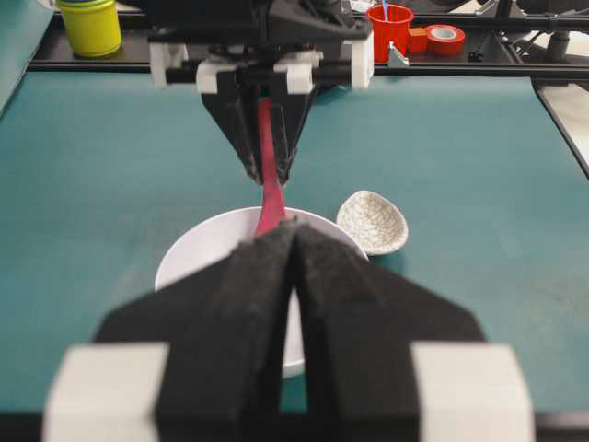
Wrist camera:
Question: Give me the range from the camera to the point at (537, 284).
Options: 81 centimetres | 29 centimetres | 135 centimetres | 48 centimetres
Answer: 48 centimetres

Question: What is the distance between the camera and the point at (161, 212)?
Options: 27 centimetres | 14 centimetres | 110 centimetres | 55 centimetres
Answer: 55 centimetres

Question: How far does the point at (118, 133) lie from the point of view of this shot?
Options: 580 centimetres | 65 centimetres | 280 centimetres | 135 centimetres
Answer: 65 centimetres

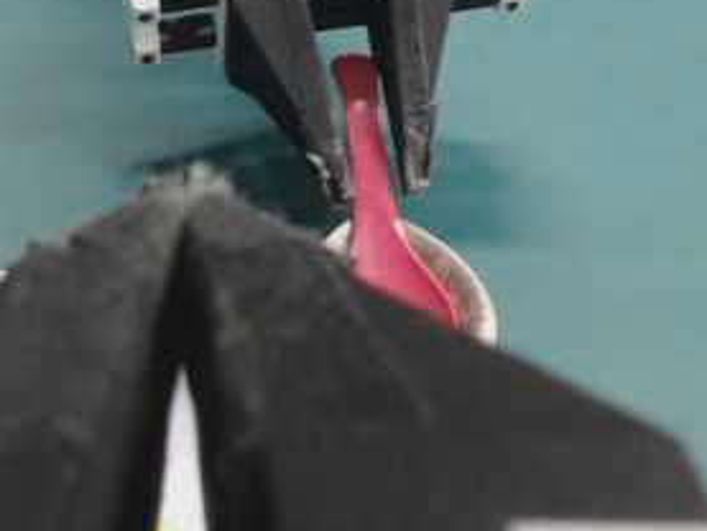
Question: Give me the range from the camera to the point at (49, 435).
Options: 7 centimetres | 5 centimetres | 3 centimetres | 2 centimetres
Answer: 7 centimetres

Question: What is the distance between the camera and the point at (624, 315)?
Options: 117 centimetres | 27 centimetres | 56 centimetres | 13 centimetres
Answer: 56 centimetres

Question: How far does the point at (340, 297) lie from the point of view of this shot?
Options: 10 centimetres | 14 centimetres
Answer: 10 centimetres

